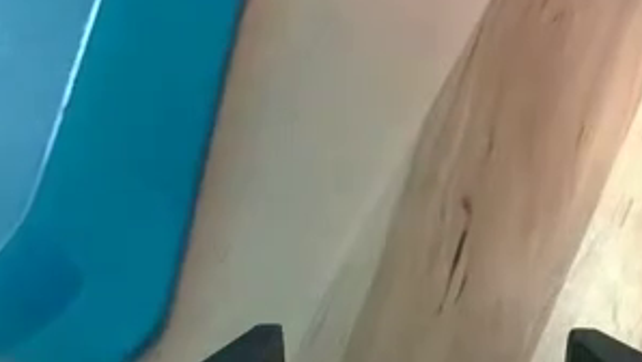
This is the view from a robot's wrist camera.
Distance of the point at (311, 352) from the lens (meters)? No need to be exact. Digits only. 0.14
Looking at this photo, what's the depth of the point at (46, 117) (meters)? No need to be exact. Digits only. 0.18
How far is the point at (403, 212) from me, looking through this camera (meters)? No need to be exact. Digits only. 0.16
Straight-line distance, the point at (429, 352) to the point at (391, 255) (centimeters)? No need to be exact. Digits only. 2
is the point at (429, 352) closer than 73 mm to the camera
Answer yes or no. No
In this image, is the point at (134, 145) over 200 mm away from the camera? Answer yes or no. No
